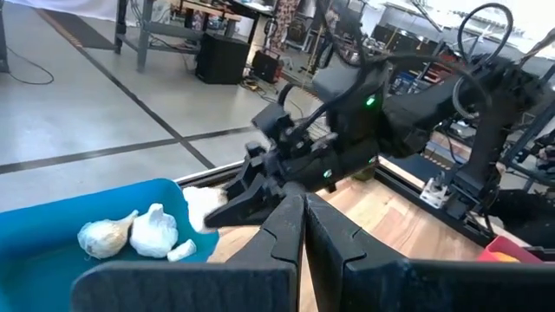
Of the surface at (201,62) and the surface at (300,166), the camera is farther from the surface at (201,62).
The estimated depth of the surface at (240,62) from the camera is 3.87 m.
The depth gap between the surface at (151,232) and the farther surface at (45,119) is 1.59 m.
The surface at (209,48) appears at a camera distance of 3.56 m.
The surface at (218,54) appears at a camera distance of 3.55 m.
